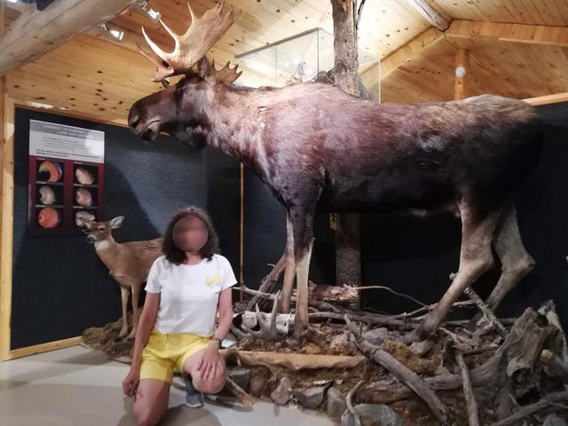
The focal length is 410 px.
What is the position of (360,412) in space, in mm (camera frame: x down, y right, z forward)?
(892, 344, 1838)

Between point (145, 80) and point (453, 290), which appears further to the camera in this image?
point (145, 80)

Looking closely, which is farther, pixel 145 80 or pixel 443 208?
pixel 145 80

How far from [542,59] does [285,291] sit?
4.34 m

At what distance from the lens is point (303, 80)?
348cm

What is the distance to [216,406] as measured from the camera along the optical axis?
2.14m

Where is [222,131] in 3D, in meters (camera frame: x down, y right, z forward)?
(-0.50, -0.38, 2.55)

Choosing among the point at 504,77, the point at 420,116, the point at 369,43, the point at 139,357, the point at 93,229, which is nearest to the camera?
the point at 139,357

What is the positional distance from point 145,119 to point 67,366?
170 cm

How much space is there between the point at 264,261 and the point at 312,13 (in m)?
2.40

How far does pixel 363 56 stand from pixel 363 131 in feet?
6.51

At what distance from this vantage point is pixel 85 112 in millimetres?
3256

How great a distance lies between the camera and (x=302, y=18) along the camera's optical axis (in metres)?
3.87

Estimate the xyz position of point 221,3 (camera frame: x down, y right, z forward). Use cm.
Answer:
(-126, -38, 246)

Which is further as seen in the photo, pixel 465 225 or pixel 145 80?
pixel 145 80

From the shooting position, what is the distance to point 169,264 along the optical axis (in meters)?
2.05

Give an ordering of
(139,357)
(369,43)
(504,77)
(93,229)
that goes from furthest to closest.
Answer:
(504,77)
(369,43)
(93,229)
(139,357)

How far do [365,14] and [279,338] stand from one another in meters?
3.31

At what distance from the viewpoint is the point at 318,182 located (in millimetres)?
2367

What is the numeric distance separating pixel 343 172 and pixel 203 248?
905mm

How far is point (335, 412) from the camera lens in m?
2.00

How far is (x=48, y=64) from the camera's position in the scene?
303 cm

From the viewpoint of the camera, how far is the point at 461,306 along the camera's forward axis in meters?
2.76
